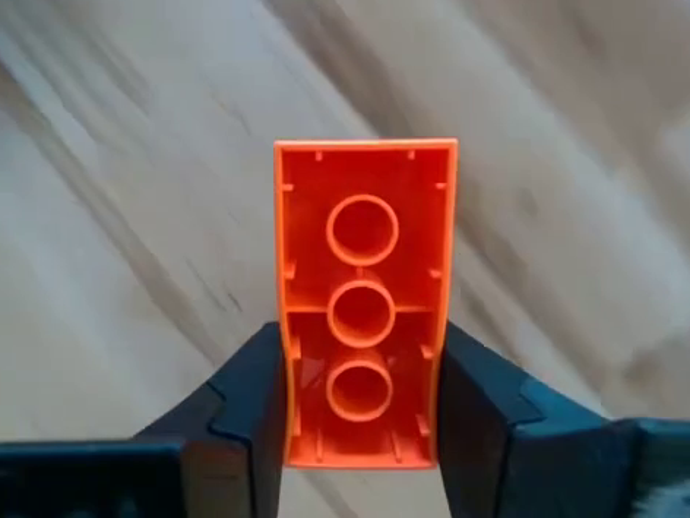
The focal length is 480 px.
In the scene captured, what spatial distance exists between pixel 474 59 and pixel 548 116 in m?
0.03

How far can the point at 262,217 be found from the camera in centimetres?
16.1

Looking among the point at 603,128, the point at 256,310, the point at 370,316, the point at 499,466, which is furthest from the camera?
the point at 256,310

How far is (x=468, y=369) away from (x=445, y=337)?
15 mm

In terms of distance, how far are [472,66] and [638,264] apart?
0.08 metres

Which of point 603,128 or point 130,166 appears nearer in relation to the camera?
point 603,128

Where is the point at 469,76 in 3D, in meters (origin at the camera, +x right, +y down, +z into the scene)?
(0.038, -0.055, 0.148)

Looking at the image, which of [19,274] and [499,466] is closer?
[499,466]

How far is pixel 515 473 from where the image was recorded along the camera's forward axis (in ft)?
0.21

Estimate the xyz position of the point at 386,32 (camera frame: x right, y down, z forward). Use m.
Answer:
(0.013, -0.071, 0.150)

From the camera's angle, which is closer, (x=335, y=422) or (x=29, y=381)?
(x=335, y=422)

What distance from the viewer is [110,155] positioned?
16.7cm

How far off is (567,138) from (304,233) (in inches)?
3.79

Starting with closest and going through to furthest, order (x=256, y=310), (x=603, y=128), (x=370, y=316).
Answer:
1. (x=370, y=316)
2. (x=603, y=128)
3. (x=256, y=310)

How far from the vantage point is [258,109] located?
0.517ft

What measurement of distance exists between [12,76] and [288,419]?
17.1 centimetres

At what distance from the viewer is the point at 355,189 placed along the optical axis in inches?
3.51

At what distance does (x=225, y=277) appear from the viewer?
165 millimetres

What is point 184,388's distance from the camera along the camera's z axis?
0.17 metres

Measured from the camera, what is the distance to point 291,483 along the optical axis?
169 mm

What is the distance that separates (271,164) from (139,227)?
0.06 m

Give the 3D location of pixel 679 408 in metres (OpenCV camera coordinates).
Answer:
(0.099, 0.045, 0.149)

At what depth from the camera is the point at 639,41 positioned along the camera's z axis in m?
0.14
